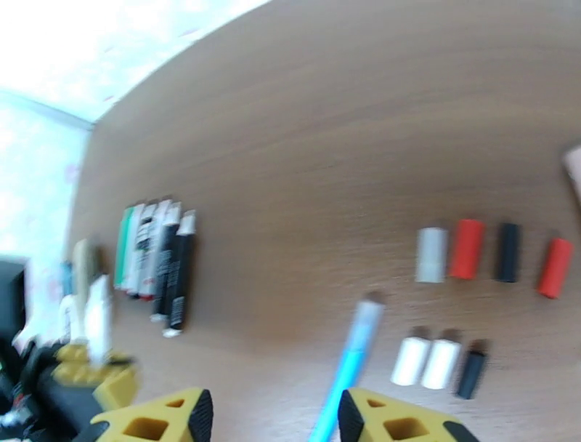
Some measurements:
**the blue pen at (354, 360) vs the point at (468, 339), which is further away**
blue pen at (354, 360)

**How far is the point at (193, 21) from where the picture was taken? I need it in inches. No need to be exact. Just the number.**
17

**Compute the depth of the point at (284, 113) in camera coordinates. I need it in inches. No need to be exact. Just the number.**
11

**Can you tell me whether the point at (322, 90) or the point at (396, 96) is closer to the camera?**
point at (396, 96)

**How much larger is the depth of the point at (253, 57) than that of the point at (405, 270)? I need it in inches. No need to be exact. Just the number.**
5

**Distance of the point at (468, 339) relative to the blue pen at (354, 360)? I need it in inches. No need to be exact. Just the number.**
3

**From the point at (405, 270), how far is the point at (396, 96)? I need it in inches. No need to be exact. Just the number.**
6

